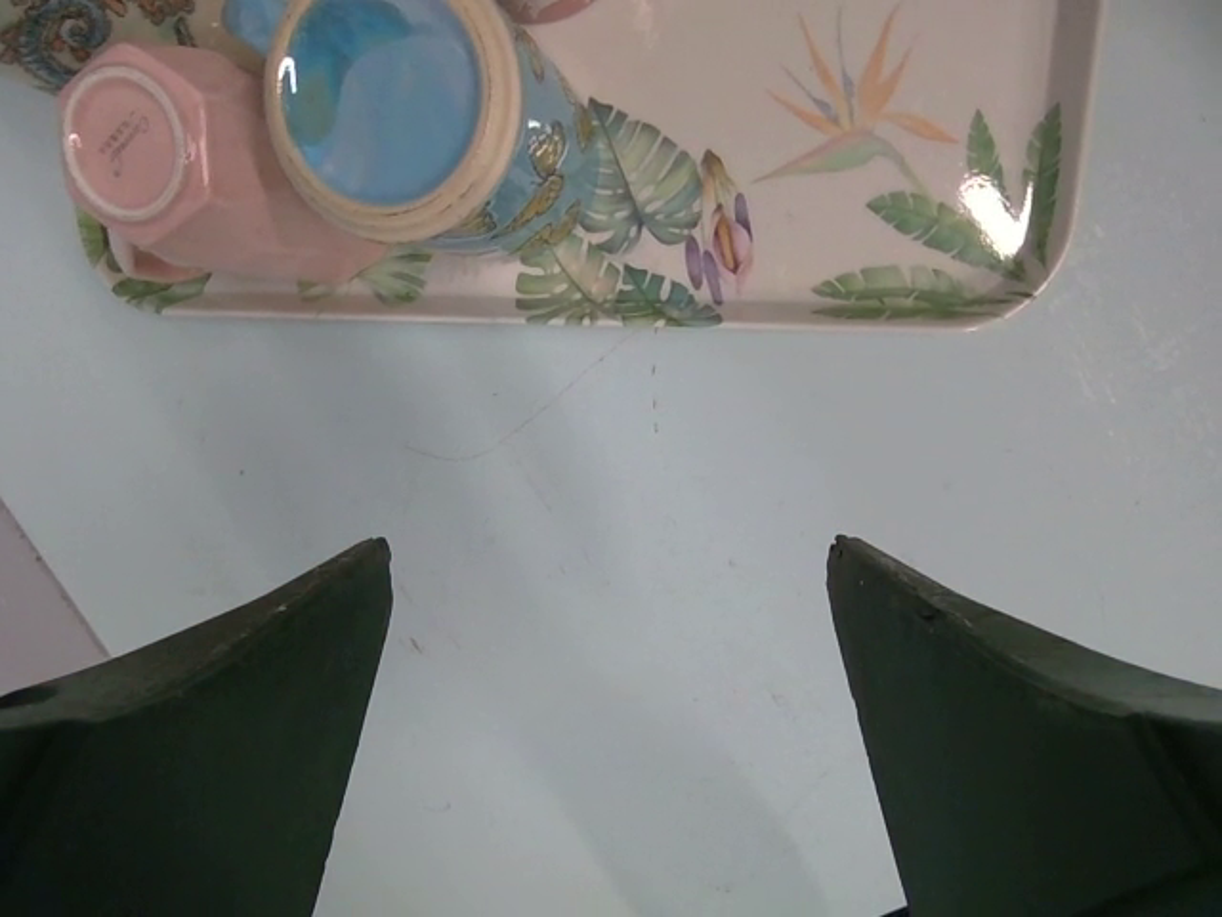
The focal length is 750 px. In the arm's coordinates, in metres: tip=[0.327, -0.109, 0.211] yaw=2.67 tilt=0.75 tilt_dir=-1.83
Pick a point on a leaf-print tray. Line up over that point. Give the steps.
Leaf-print tray: at (821, 163)
Where the gripper would land: (698, 439)
Error right in the image ≈ 0.051 m
Error up in the image ≈ 0.117 m
Image right, in the arm's axes = (cos(yaw), sin(yaw)) = (cos(2.67), sin(2.67)) = (-0.891, 0.454)
Image up, in the arm's axes = (-sin(yaw), cos(yaw)) = (-0.454, -0.891)
Move = error right · image right + error up · image up = 0.051 · (-0.891, 0.454) + 0.117 · (-0.454, -0.891) = (-0.099, -0.081) m
Target = tip + move = (0.327, -0.109) + (-0.099, -0.081) = (0.228, -0.190) m
Length of the move = √((-0.099)² + (-0.081)²) = 0.128 m
Lined up already (within 0.02 m)? 0.128 ≥ 0.02, so no
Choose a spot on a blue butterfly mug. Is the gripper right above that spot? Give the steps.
Blue butterfly mug: at (426, 125)
Where the gripper would land: (698, 439)
Error right in the image ≈ -0.069 m
Error up in the image ≈ 0.106 m
Image right, in the arm's axes = (cos(yaw), sin(yaw)) = (cos(2.67), sin(2.67)) = (-0.891, 0.454)
Image up, in the arm's axes = (-sin(yaw), cos(yaw)) = (-0.454, -0.891)
Move = error right · image right + error up · image up = -0.069 · (-0.891, 0.454) + 0.106 · (-0.454, -0.891) = (0.013, -0.126) m
Target = tip + move = (0.327, -0.109) + (0.013, -0.126) = (0.340, -0.235) m
Length of the move = √(0.013² + (-0.126)²) = 0.127 m
Lined up (within 0.02 m)? 0.127 ≥ 0.02, so no
